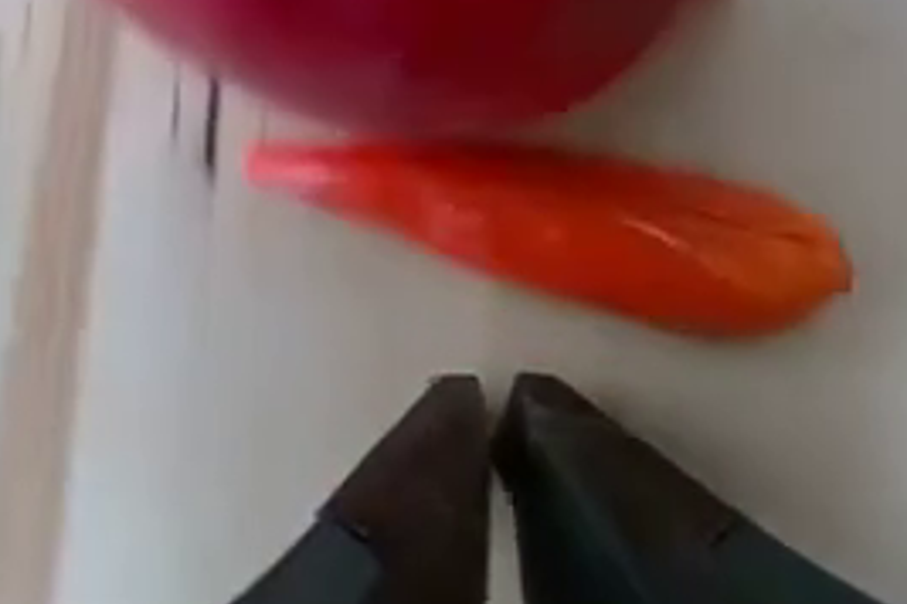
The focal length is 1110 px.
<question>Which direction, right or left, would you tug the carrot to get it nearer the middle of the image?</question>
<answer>Left</answer>
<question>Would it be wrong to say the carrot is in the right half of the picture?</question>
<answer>No</answer>
